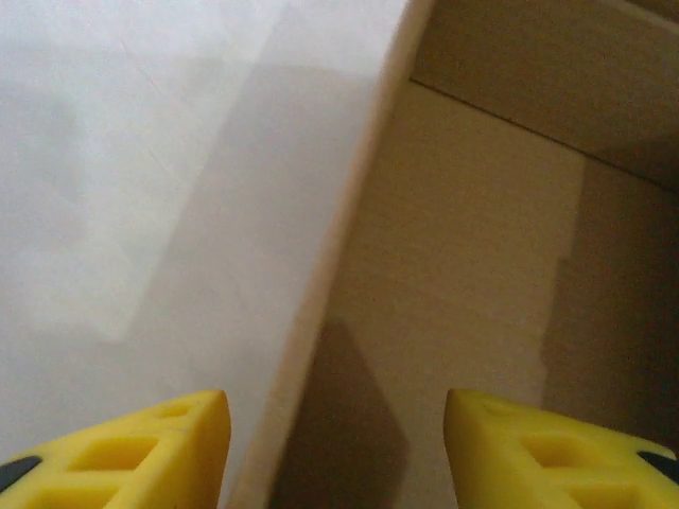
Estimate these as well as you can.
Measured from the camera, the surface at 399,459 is 0.112m away.
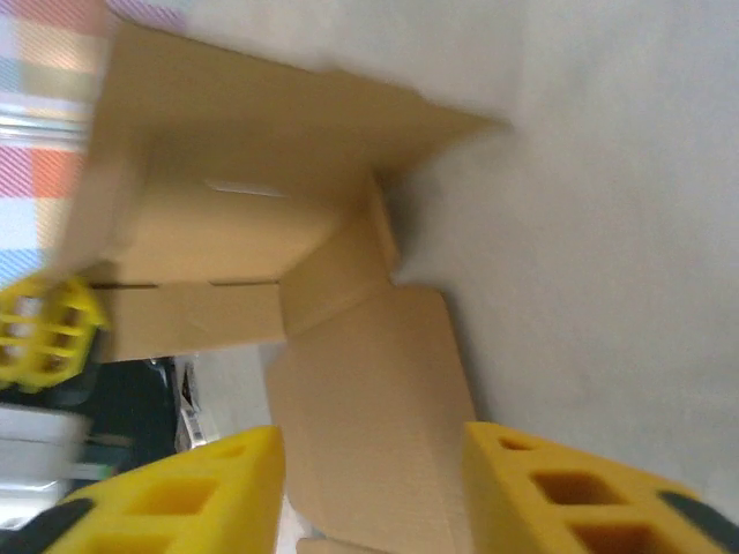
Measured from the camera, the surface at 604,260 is 0.160m away.
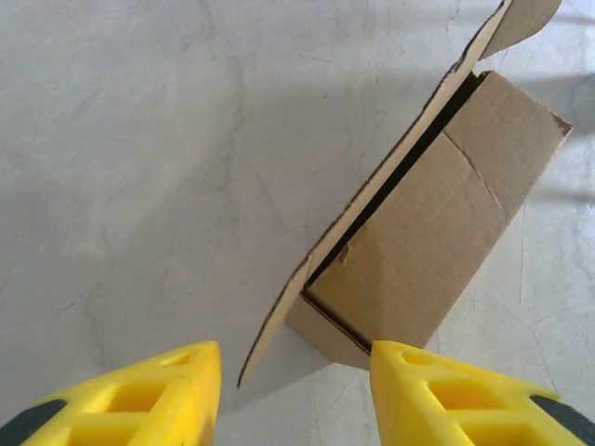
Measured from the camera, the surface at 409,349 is 0.083m away.
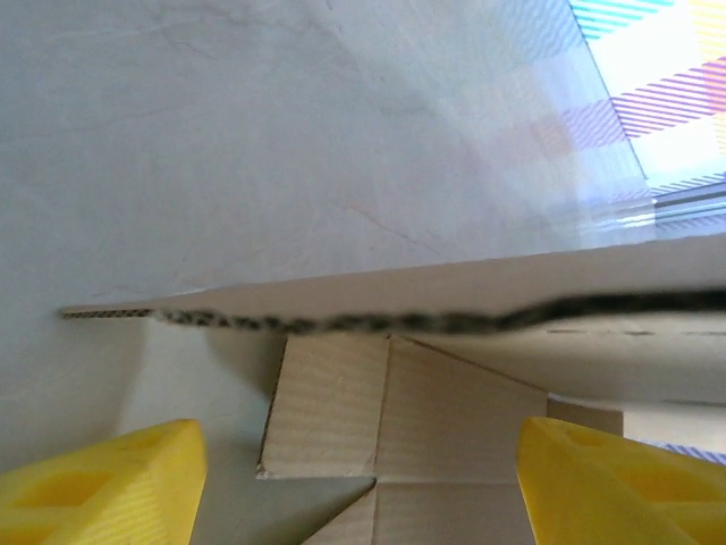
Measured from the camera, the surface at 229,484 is 0.107m away.
